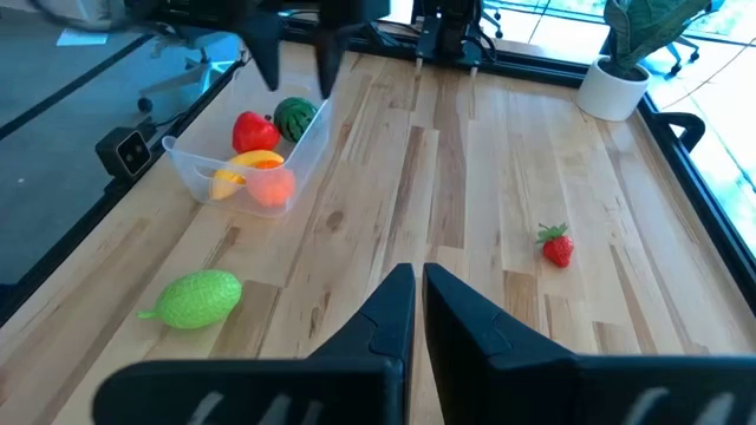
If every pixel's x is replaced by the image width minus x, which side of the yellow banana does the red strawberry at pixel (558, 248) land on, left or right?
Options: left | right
left

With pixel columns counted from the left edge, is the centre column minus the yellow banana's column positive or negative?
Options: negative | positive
positive

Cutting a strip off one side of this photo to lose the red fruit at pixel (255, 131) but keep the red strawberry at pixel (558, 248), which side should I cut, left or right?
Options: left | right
left

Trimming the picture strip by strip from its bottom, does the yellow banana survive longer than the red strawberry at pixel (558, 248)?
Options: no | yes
yes

